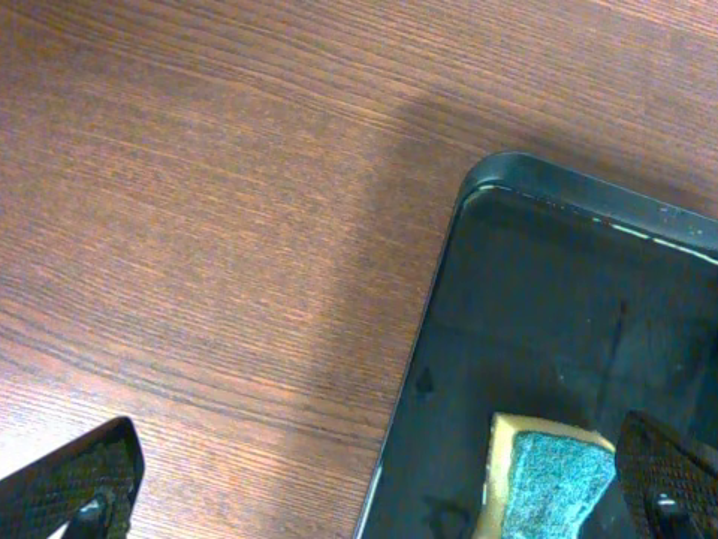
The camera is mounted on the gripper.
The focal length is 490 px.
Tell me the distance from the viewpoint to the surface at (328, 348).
0.250 m

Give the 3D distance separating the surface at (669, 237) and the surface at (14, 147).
0.340 m

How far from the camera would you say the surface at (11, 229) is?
0.252 m

